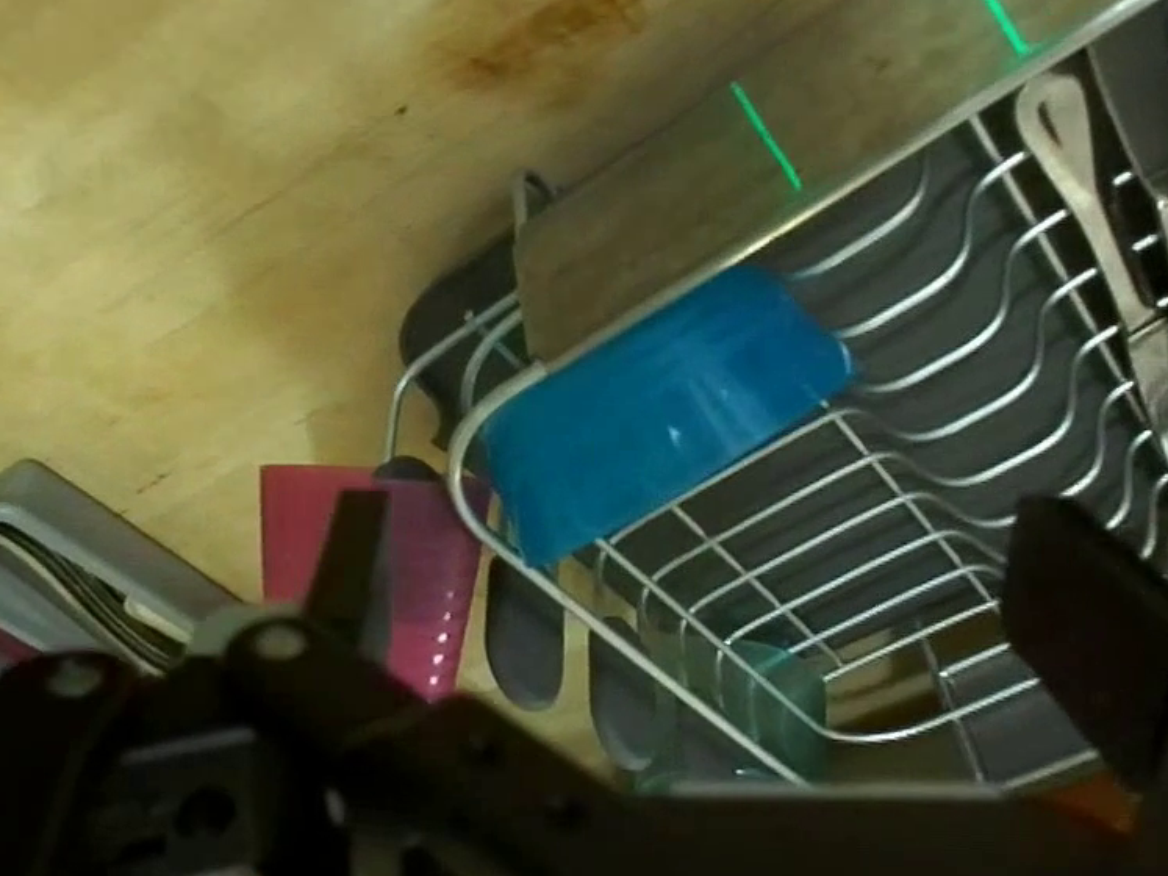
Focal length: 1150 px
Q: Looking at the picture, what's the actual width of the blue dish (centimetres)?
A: 4.7
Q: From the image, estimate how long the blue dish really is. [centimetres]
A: 10.2
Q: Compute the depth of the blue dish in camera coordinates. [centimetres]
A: 30.2
